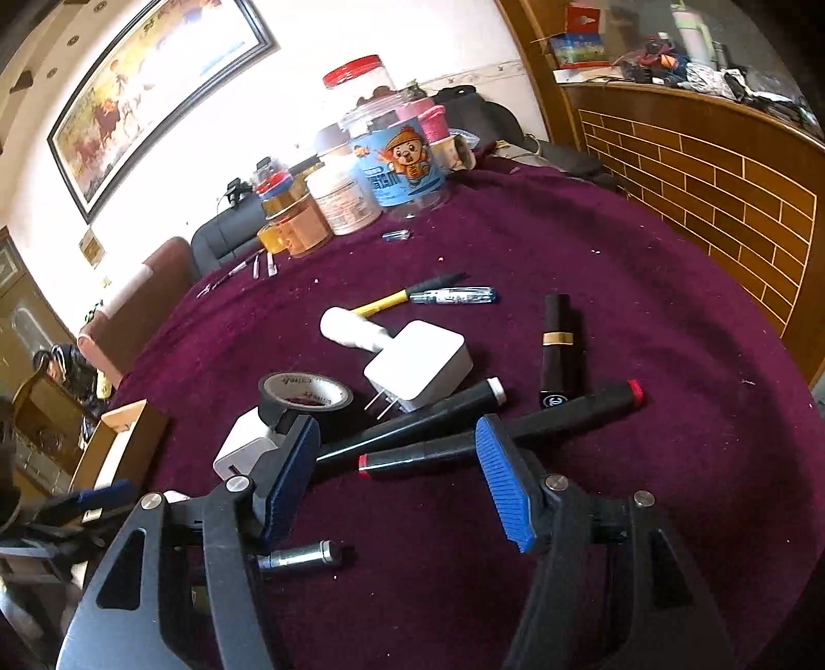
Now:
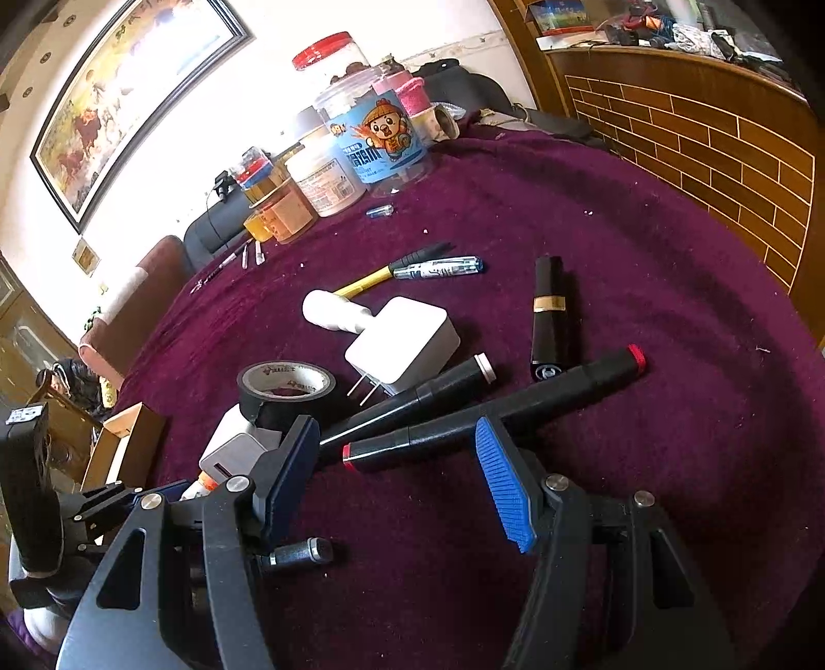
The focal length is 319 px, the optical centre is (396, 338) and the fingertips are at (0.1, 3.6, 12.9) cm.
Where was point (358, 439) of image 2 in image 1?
[374, 451]
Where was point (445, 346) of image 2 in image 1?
[459, 369]
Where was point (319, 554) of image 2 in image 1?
[331, 556]
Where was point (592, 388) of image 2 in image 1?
[594, 416]
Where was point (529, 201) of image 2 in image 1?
[540, 238]
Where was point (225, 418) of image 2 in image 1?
[239, 422]
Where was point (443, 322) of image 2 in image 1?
[459, 347]
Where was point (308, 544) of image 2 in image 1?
[320, 547]
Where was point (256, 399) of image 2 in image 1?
[277, 406]
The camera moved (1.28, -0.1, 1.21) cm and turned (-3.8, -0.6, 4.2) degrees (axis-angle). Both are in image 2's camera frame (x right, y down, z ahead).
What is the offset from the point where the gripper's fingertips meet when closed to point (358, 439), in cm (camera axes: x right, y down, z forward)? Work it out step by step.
In image 1: (374, 451)
Lens distortion: small
With the camera's turn undone = (374, 451) rotated by (3.8, 0.6, -4.2) degrees = (385, 429)
Disparity in x = 385 - 358 = 27 px
Pixels from centre = 385 - 396 = -11 px
Depth = (focal length * move right - pixels from centre * move ahead) / disparity = (319 * 1.28 - (-11) * 1.21) / 27 = (408.32 - (-13.31)) / 27 = 421.63 / 27 = 15.6 cm
Right of the camera: about -1.9 cm
Down from the camera: about 5.2 cm
Offset = (right, down, depth) - fingertips = (-1.9, 5.2, 15.6) - (0.1, 3.6, 12.9) = (-2.0, 1.6, 2.7) cm
Between the fingers? no
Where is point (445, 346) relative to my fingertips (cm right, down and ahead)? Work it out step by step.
In image 1: (459, 369)
Lens distortion: small
With the camera's turn undone = (459, 369) rotated by (3.8, 0.6, -4.2) degrees = (464, 343)
Disparity in x = 464 - 445 = 19 px
Pixels from centre = 464 - 396 = 68 px
Depth = (focal length * move right - pixels from centre * move ahead) / disparity = (319 * 1.28 - 68 * 1.21) / 19 = (408.32 - 82.28) / 19 = 326.04 / 19 = 17.2 cm
Right of the camera = (x - centre x) * depth / focal length = (445 - 396) * 17.2 / 319 = 2.6 cm
Down from the camera = (y - centre y) * depth / focal length = (346 - 338) * 17.2 / 319 = 0.4 cm
Offset = (right, down, depth) - fingertips = (2.6, 0.4, 17.2) - (0.1, 3.6, 12.9) = (2.5, -3.2, 4.3) cm
Between the fingers? no
